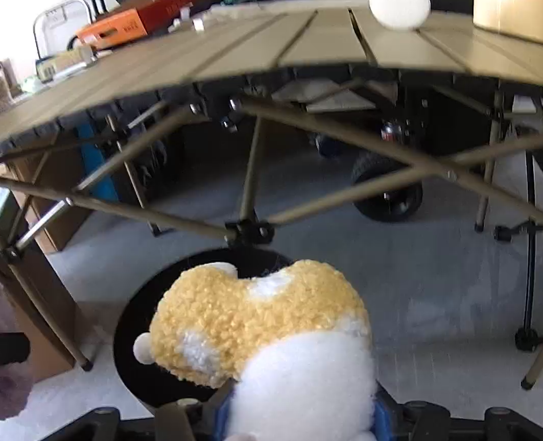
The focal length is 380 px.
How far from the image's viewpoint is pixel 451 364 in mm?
555

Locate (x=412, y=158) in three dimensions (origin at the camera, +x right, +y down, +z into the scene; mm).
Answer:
(121, -58, 313)

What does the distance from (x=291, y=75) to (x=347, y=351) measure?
166mm

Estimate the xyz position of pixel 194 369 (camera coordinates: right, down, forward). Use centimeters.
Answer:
(-3.2, 5.9, 14.3)

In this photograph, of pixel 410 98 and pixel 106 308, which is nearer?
pixel 410 98

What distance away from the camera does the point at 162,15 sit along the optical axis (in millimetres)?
792

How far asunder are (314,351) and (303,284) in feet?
0.105

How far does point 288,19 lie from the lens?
1.760ft

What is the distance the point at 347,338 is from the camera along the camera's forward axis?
0.121 metres

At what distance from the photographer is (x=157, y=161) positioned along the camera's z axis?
3.043 ft

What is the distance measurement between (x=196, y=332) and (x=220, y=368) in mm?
17

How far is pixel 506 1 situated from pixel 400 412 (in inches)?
18.87

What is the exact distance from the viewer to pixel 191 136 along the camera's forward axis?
156.0cm

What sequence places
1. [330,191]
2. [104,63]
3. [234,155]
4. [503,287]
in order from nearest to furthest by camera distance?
[104,63] → [503,287] → [330,191] → [234,155]

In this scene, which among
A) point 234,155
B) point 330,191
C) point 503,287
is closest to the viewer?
point 503,287

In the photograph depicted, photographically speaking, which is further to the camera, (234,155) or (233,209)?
(234,155)

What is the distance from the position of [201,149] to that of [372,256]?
2.872ft

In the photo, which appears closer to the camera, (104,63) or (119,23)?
(104,63)

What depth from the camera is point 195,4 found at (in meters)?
0.828

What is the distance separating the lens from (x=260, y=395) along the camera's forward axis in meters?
0.101

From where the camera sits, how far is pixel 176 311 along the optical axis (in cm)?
14.8

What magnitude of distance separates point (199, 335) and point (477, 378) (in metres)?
0.568

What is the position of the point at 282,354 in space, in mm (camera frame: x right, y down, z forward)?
(3, 42, 114)
